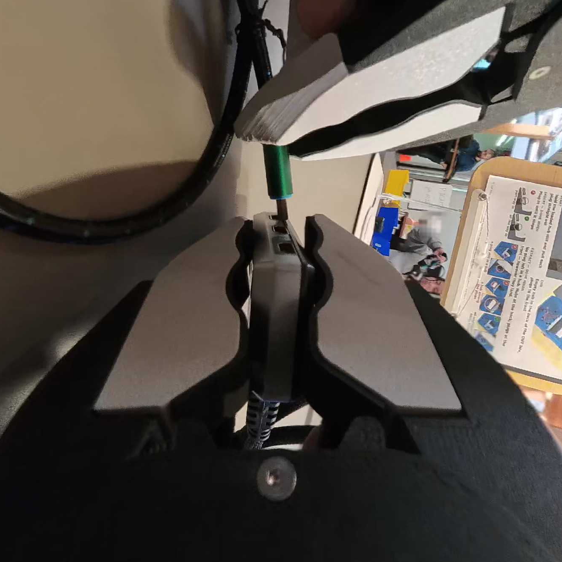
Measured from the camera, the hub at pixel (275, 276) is 8.8 cm away.
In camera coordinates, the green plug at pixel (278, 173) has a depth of 13.6 cm.
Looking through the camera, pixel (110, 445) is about 6.2 cm away.
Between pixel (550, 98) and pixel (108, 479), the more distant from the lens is pixel (550, 98).
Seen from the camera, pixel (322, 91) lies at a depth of 10.1 cm.
